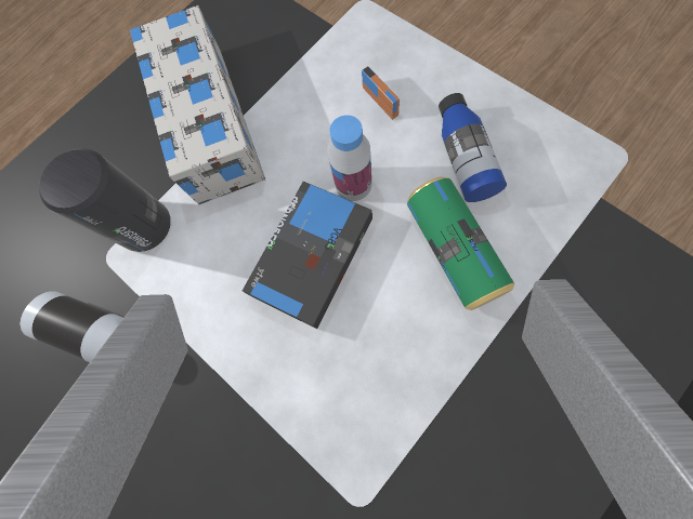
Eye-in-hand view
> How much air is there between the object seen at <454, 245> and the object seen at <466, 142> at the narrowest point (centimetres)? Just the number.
0.7
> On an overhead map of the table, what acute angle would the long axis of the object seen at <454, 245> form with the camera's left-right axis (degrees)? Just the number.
65
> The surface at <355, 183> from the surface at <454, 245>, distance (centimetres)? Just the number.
12.1
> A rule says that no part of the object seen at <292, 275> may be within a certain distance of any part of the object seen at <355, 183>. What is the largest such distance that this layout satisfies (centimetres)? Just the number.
0.9
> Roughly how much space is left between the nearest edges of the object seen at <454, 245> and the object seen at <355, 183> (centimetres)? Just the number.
4.7
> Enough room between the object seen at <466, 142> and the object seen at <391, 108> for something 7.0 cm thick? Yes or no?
no
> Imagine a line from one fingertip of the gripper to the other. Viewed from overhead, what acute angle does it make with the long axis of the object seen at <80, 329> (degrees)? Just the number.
22
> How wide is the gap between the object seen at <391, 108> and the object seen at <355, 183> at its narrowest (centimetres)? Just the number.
7.6
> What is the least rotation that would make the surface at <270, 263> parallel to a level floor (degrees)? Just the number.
0
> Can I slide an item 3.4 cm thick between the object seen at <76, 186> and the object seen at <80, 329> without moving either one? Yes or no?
yes
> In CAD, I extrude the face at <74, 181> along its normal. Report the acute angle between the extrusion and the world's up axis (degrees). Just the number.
0
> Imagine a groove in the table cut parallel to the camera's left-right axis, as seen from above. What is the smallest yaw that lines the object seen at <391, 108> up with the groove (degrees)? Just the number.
54
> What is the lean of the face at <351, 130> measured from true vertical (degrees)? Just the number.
90
